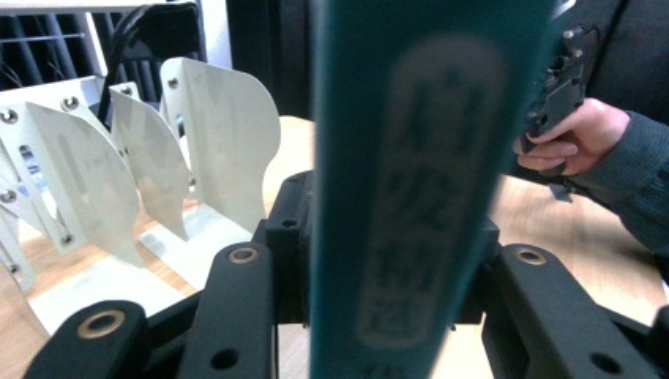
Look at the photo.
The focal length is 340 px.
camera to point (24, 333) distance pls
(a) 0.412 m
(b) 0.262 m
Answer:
b
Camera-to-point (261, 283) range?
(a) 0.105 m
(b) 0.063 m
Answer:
b
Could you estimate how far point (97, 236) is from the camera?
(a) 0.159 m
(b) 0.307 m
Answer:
b
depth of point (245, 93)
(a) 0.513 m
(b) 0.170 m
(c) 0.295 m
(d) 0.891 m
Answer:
c
